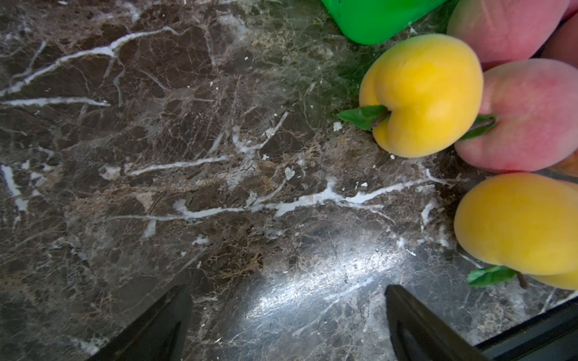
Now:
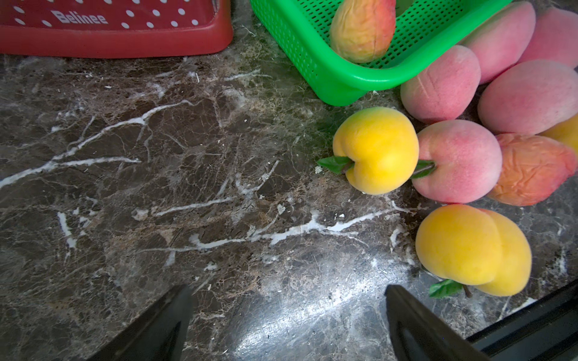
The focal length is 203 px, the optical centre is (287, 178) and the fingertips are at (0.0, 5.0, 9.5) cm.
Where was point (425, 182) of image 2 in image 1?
[476, 144]
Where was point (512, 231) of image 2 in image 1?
out of view
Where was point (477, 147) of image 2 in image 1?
[570, 92]
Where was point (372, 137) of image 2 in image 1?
[426, 71]
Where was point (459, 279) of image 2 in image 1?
[519, 267]
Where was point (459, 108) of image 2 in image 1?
[533, 46]
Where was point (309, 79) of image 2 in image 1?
[331, 4]
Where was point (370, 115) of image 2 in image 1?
[421, 41]
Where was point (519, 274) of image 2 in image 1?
out of view
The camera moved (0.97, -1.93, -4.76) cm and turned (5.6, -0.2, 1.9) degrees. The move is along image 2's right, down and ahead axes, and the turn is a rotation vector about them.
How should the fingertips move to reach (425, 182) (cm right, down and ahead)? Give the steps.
Same point in image 1: (476, 144)
Lens distortion: small
With the camera's turn undone = (476, 144) rotated by (-5.6, 0.2, -1.9) degrees = (474, 158)
Parallax in x = 474 - 425 = 49 px
Pixels from centre = 474 - 287 = 187 px
Depth = (focal length * move right - pixels from centre * move ahead) / parallax = (203 * 0.97 - 187 * (-4.76)) / 49 = (196.91 - (-890.12)) / 49 = 1087.03 / 49 = 22.2 cm
Right of the camera = (x - centre x) * depth / focal length = (425 - 287) * 22.2 / 203 = 15.1 cm
Down from the camera = (y - centre y) * depth / focal length = (182 - 178) * 22.2 / 203 = 0.4 cm
From the fingertips = (right, down, depth) - fingertips = (15.1, 0.4, 22.2) - (0.0, 5.0, 9.5) = (15.1, -4.6, 12.7) cm
Between the fingers? no
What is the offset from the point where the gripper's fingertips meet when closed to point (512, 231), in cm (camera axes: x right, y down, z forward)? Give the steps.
Same point in image 1: out of view, so can't triangulate
Depth ~ 17.6 cm
Right of the camera ~ 19.7 cm
Down from the camera ~ 4.3 cm
From the fingertips = (right, down, depth) - fingertips = (19.7, 4.3, 17.6) - (0.0, 5.0, 9.5) = (19.7, -0.7, 8.1) cm
Between the fingers? no
